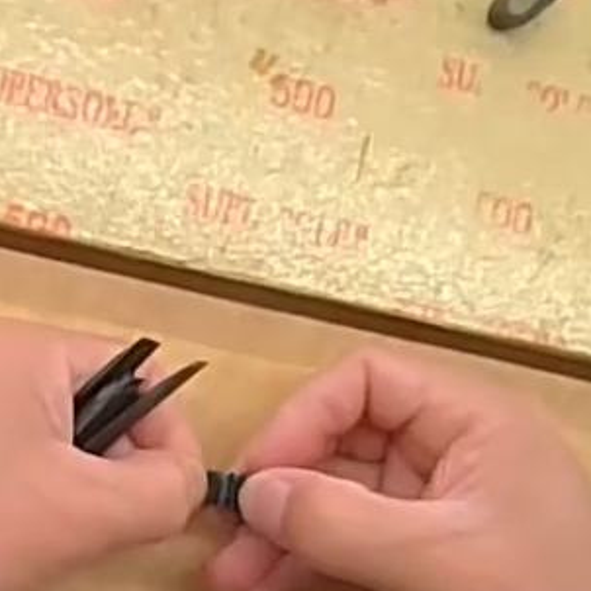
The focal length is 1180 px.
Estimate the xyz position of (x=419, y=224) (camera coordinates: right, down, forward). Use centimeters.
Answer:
(3.6, -2.1, 35.2)

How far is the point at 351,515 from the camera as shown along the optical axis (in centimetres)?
29.0

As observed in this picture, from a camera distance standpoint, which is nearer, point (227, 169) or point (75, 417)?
point (75, 417)

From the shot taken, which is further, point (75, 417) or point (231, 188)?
point (231, 188)

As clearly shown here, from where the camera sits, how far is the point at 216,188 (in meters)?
0.336

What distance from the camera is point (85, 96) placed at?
0.329 m

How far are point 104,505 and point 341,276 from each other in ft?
0.358

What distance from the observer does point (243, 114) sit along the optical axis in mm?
340

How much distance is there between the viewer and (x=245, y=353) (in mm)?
351

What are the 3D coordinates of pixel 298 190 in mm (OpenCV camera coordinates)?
(1, -30, 342)

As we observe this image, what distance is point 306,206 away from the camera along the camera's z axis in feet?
1.123

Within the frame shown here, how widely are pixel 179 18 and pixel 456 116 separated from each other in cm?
8.6

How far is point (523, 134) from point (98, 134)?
0.127 metres

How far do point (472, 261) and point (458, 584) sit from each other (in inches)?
4.22

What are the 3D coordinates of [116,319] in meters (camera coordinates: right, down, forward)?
(-0.052, 0.007, 0.343)

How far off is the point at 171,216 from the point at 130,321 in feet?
0.113

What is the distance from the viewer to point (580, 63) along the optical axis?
1.217ft

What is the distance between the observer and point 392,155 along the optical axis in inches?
13.82

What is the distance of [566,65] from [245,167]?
10.4 centimetres

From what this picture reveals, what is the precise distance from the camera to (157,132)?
333mm
